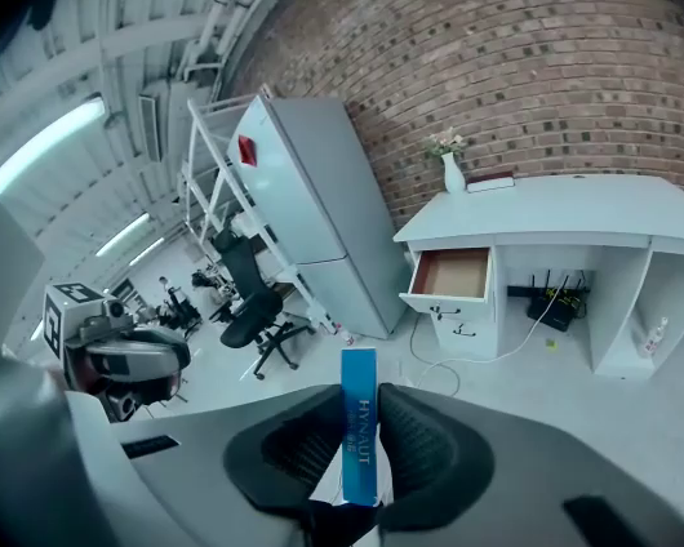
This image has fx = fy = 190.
Looking through the camera, the point at x=307, y=261 is about 1.33 m away.
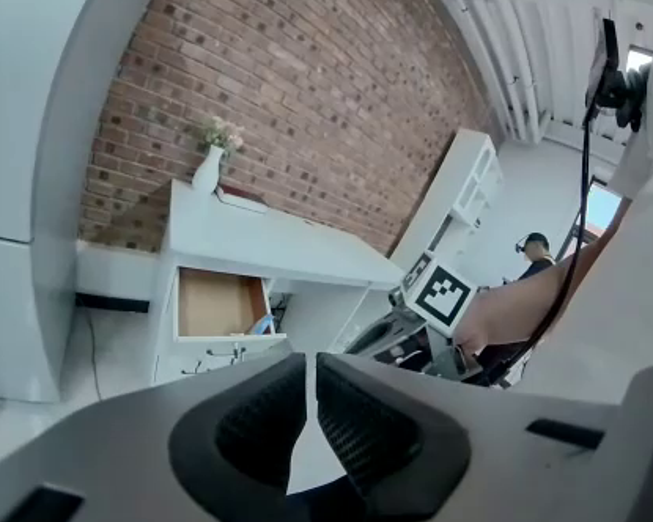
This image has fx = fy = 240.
Looking through the camera, the point at x=200, y=117 is about 0.88 m away.
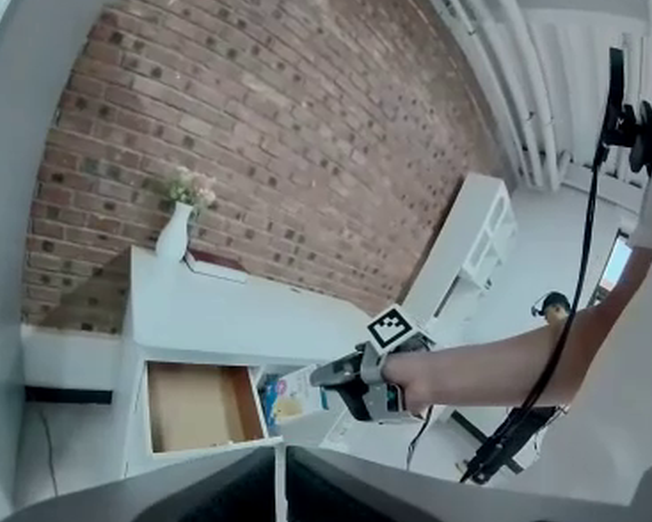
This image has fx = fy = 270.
Looking through the camera, the point at x=198, y=105 is about 0.90 m away.
